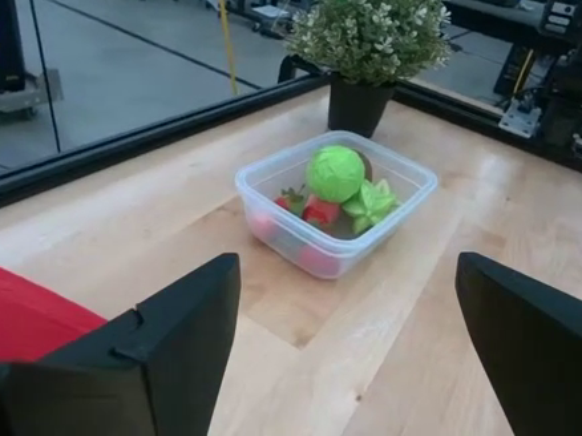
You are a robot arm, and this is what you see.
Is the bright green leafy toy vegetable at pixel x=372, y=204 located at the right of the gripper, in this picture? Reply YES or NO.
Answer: YES
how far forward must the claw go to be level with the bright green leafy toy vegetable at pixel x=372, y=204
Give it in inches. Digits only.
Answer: 9.6
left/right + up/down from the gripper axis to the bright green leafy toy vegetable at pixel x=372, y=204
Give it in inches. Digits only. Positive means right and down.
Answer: 1.5, 2.8
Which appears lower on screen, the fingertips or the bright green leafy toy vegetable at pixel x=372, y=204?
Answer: the fingertips
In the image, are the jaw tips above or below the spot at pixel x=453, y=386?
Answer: above
